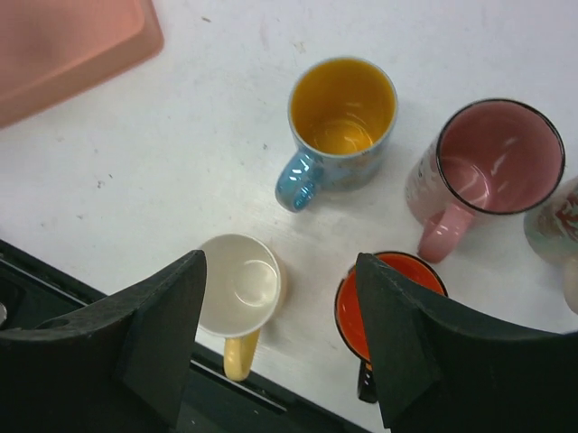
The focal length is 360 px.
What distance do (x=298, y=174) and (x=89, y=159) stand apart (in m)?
0.284

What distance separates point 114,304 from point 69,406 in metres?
0.030

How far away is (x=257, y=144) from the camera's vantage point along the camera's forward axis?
0.397 meters

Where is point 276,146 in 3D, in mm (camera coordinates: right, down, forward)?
(-11, -76, 394)

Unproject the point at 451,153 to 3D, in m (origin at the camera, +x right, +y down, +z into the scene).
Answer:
(0.162, -0.061, 0.350)

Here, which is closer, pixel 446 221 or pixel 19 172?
pixel 446 221

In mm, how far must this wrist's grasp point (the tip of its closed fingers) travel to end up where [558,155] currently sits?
223

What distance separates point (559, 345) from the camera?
0.139 ft

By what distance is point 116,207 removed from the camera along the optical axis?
0.406 metres

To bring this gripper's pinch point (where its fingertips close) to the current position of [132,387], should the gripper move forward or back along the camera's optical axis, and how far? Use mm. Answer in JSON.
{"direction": "back", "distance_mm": 70}

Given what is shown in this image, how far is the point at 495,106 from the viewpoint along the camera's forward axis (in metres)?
0.257

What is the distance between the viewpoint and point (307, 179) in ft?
0.955

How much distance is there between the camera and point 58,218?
414mm

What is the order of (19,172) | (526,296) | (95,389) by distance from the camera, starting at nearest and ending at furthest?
(95,389) < (526,296) < (19,172)

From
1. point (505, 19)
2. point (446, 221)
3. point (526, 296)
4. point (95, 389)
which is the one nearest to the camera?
point (95, 389)

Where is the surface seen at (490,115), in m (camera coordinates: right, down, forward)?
(0.155, -0.076, 0.268)

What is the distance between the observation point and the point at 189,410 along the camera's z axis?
14.08 inches

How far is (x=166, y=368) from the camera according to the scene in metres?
0.102

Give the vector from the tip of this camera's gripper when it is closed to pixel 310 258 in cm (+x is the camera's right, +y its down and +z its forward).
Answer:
(2.7, 2.6, 21.9)

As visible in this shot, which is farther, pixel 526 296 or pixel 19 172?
pixel 19 172

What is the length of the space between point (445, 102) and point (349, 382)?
1.006 ft

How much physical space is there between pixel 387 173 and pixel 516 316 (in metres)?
0.183

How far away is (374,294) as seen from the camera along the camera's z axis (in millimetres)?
121

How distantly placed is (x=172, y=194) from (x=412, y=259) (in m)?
0.265

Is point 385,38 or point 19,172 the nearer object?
point 385,38

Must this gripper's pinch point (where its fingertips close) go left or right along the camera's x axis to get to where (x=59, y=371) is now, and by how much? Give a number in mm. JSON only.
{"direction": "left", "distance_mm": 32}

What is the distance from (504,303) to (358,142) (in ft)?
0.698
